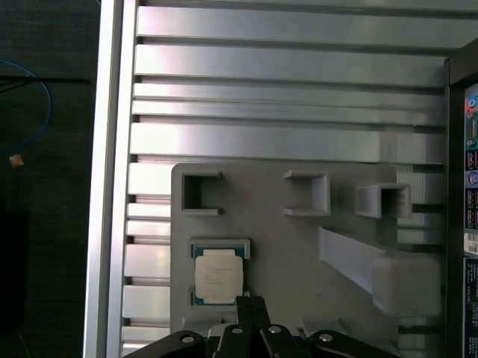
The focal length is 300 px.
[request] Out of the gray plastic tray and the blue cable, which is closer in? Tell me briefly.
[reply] The nearer one is the gray plastic tray.
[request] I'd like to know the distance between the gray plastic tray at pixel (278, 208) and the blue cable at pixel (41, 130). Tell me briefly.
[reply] 121.0 centimeters or so.
